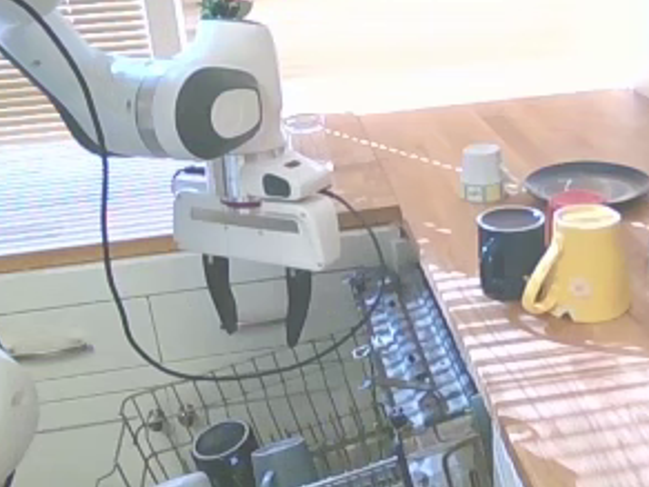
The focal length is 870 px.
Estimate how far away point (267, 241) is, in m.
0.926
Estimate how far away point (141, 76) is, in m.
0.802
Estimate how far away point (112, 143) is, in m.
0.830
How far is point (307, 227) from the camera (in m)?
0.891
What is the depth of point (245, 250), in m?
0.943
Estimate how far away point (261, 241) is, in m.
0.930
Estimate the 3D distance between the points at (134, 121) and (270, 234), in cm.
19.0
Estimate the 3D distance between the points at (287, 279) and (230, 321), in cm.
11.1
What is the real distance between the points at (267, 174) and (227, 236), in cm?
10.8
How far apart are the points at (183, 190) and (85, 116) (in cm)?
16.0
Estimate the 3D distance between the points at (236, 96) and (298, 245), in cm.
17.4
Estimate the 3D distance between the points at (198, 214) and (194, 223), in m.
0.012
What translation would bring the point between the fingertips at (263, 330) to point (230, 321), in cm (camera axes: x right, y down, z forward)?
-4.0, -0.9, 0.8
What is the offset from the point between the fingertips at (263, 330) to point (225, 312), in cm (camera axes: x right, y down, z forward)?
-4.3, -2.0, 0.2
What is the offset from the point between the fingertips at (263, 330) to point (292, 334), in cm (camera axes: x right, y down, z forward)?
3.8, 0.2, -3.2
